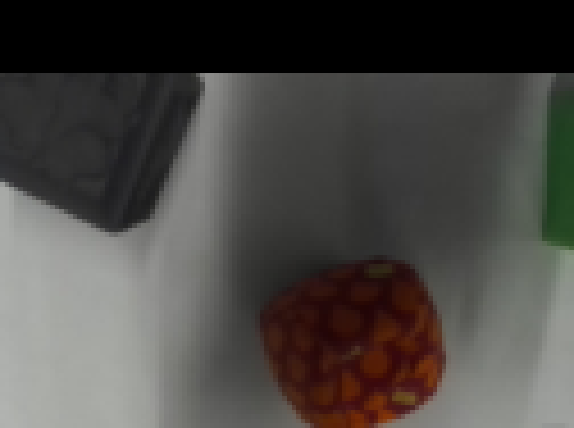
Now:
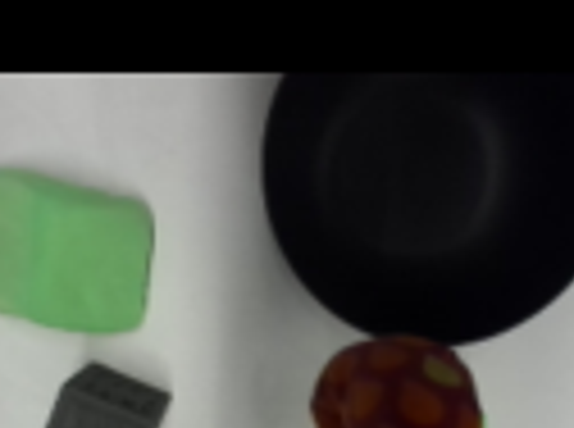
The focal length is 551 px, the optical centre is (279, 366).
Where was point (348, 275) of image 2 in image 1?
out of view
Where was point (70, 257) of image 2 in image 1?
out of view
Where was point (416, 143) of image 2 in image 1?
out of view
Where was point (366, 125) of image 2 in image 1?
out of view
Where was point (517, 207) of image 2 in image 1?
out of view
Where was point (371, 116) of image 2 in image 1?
out of view
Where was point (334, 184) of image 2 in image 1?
out of view
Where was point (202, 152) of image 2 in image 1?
out of view
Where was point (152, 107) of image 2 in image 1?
out of view
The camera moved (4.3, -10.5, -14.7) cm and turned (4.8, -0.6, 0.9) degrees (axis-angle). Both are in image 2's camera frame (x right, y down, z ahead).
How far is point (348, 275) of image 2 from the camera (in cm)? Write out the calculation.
Same point in image 1: out of view, so can't triangulate
Depth by eye: about 31.7 cm
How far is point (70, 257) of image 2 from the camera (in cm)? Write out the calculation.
Same point in image 1: out of view, so can't triangulate
Depth by eye: about 29.9 cm
